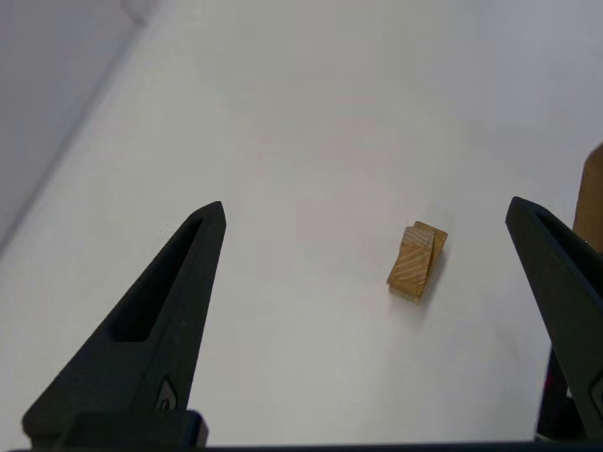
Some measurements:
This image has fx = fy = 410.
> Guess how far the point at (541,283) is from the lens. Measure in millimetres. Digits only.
96
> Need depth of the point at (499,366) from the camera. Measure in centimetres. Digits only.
32.8
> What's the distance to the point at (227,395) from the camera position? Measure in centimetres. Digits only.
36.7
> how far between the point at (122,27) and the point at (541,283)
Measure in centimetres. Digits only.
59.9
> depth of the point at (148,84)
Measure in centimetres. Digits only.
51.1
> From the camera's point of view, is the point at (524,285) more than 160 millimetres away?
Yes.
